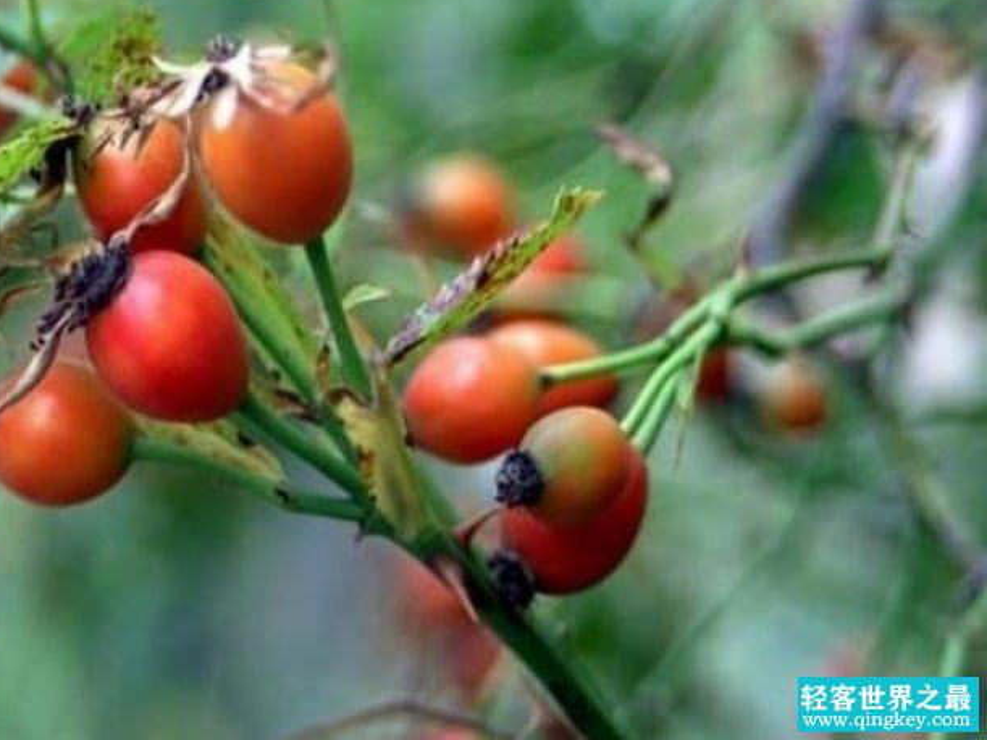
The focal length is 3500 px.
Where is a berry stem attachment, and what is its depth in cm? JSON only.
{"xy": [338, 319], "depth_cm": 31.4}
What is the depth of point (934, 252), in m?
0.43
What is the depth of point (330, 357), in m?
0.32
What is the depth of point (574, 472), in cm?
32.1
